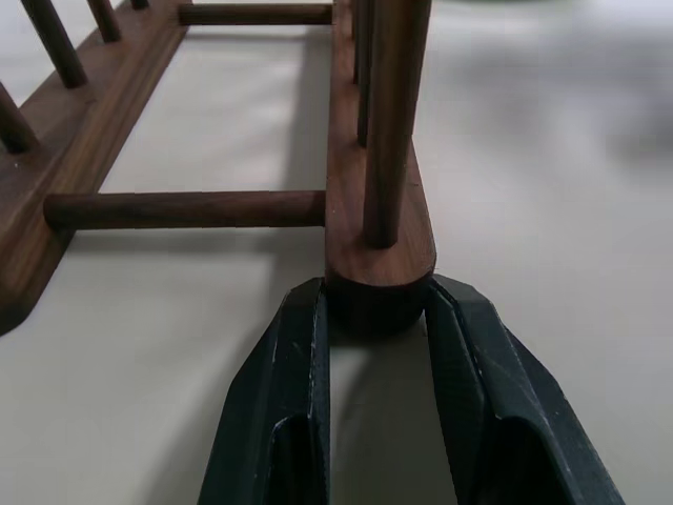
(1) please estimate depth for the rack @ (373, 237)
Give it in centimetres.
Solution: The depth is 8.8 cm.
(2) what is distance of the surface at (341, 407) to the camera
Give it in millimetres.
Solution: It's about 88 mm away.
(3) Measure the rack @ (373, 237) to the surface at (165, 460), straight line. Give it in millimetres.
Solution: 61 mm
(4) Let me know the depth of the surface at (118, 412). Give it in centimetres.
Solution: About 8.7 cm.
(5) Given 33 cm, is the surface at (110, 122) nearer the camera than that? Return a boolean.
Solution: true
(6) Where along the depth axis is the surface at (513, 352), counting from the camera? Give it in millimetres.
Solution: Looks like 68 mm.
